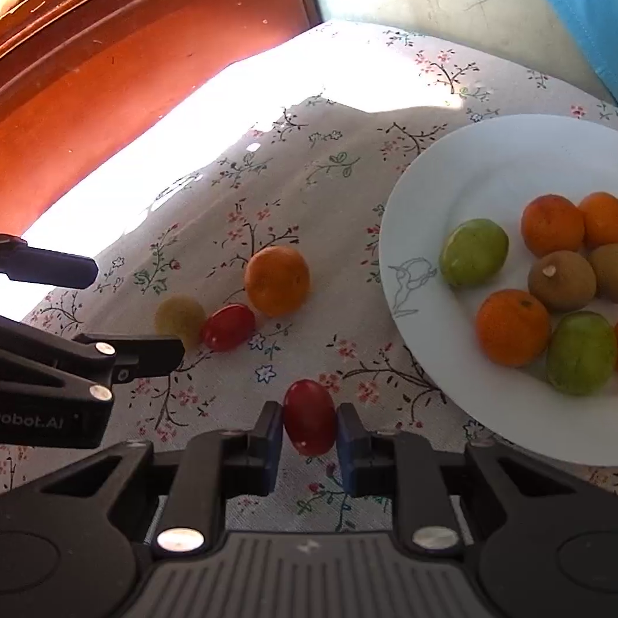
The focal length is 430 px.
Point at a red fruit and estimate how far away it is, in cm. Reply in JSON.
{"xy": [311, 425], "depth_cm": 13.7}
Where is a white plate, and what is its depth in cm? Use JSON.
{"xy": [489, 167], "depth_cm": 21.9}
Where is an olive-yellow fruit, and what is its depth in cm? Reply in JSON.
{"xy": [563, 280], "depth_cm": 15.3}
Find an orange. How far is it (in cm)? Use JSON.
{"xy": [511, 322], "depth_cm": 15.0}
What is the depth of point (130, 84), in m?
0.324
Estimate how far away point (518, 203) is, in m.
0.206
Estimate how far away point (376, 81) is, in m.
0.302
